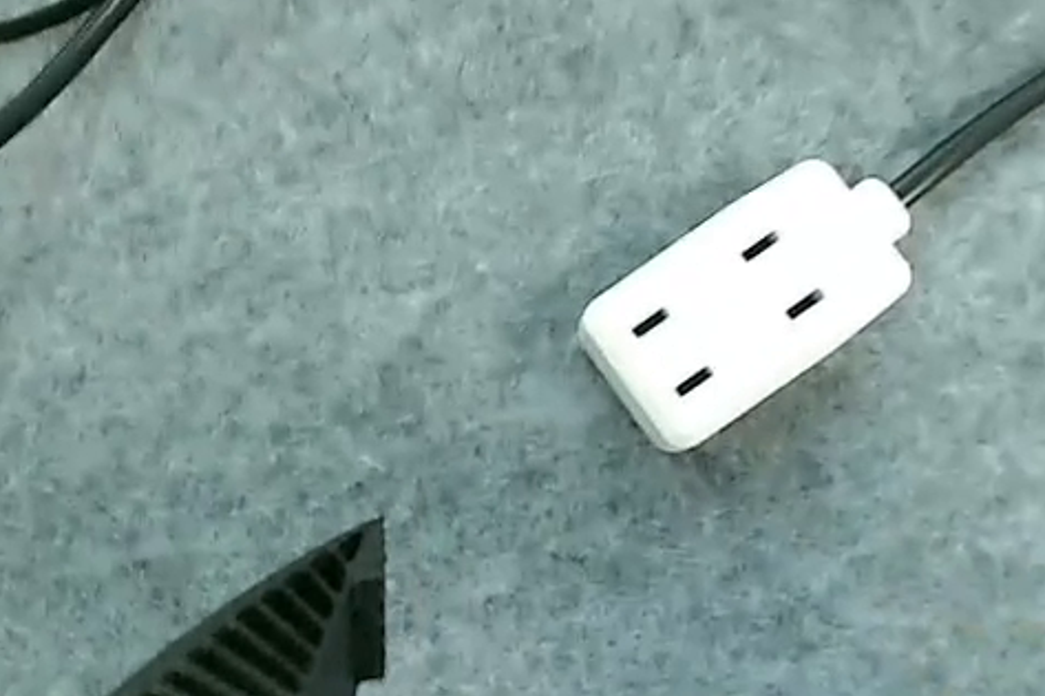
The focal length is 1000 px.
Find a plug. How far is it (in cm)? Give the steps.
Location: (796, 266)
Edge pixels: (616, 392), (896, 198)
Apparent span = sqrt((896 - 616)**2 + (392 - 198)**2) = 341 px
True span ~ 5.5 cm
Depth = focal length * true span / apparent span = 1000 * 5.5 / 341 = 16.1 cm
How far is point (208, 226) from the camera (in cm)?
19.7
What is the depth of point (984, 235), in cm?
17.3
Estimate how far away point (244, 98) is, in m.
0.198
